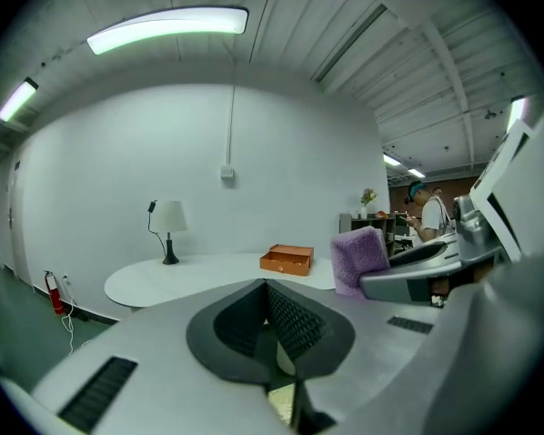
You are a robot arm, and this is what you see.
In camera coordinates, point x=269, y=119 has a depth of 99cm.
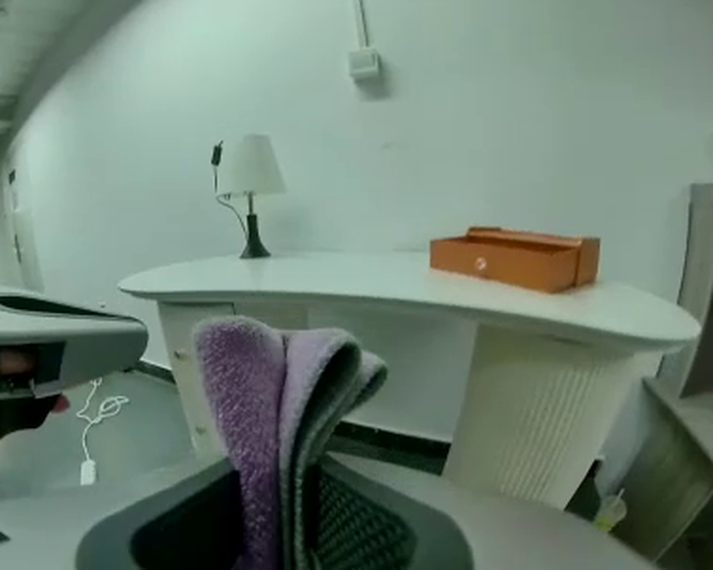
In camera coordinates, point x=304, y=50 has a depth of 81cm.
